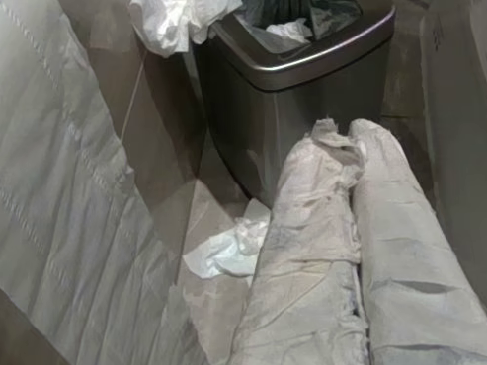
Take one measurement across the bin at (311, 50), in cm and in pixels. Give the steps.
Physical size ≈ 21.1 cm
Edges: (198, 73), (392, 34)
Size in the image = √((392 − 198)² + (73 − 34)²) = 198 px
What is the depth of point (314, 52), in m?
0.608
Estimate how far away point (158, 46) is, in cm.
62.5
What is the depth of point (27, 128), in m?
0.225
